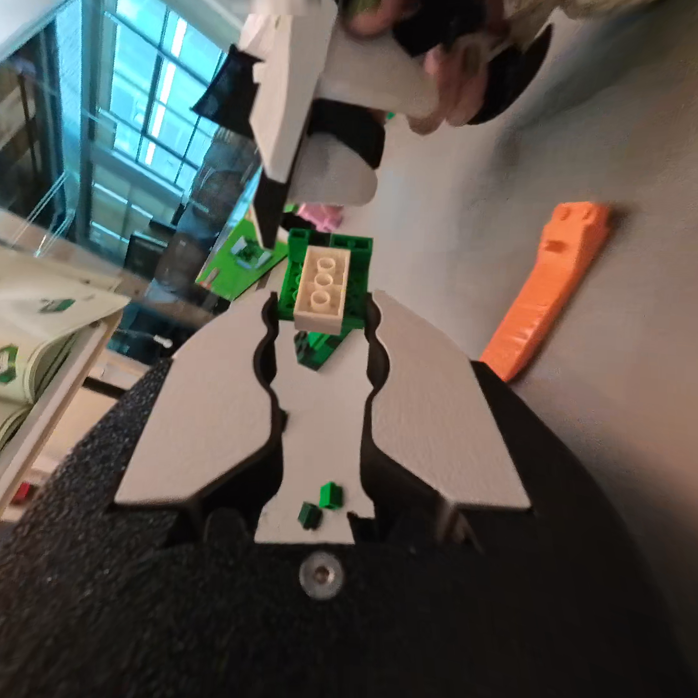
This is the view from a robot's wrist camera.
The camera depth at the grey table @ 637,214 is 12.9 centimeters.
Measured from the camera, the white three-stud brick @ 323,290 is 12.3 centimeters away.
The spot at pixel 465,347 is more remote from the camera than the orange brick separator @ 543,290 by 2.7 centimeters.
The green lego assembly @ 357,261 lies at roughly 13.6 centimeters from the camera.
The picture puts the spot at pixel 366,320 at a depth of 12.7 centimeters.
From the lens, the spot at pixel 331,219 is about 36.5 centimeters away.
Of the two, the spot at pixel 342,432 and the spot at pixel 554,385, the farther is the spot at pixel 342,432.
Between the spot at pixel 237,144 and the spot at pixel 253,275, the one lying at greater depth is the spot at pixel 237,144.
